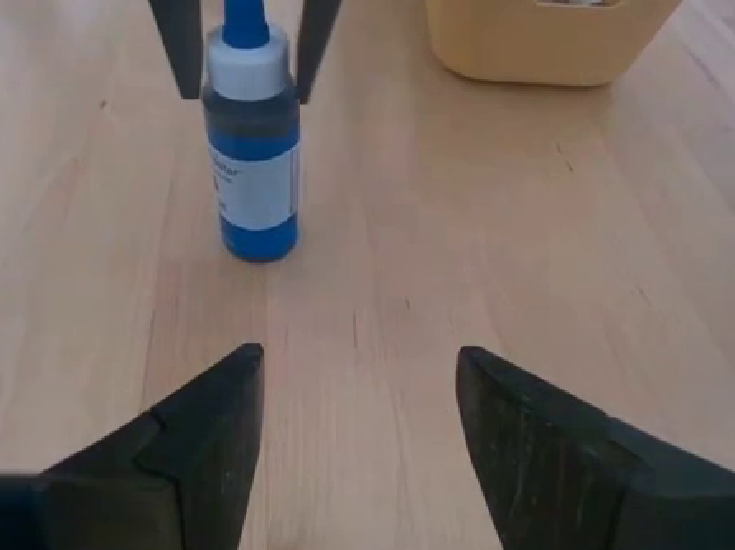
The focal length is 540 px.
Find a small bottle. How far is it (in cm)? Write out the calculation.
Pixel: (249, 97)
Opposite edges: (208, 133), (299, 120)
Apparent size = sqrt((299 - 208)**2 + (133 - 120)**2) = 92 px
Actual size ~ 3.3 cm
Depth = focal length * actual size / apparent size = 540 * 3.3 / 92 = 19.4 cm
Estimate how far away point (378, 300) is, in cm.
22.5
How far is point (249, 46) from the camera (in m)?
0.169
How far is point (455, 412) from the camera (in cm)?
19.6
